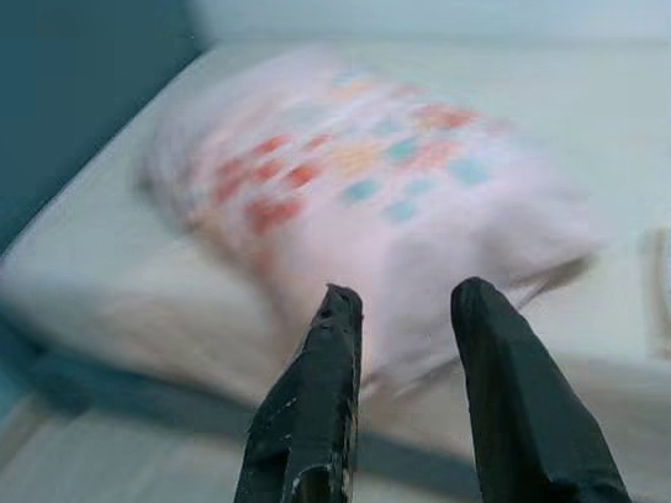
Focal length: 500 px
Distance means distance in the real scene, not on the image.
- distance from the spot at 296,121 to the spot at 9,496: 89.7 centimeters.
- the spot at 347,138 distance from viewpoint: 57.6 centimeters.
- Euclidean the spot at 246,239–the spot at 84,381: 54.8 centimeters.
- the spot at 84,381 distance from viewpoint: 94.6 centimeters.
